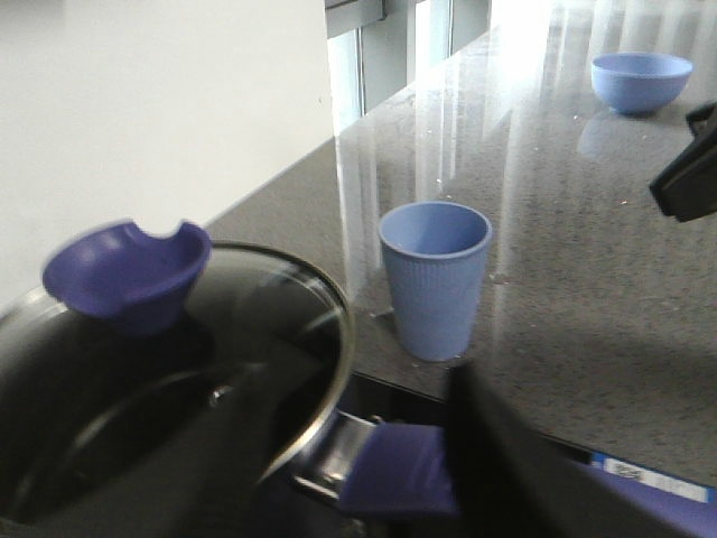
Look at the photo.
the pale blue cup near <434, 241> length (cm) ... 12.2
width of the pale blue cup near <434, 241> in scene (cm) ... 7.0
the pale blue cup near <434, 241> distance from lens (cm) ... 44.1
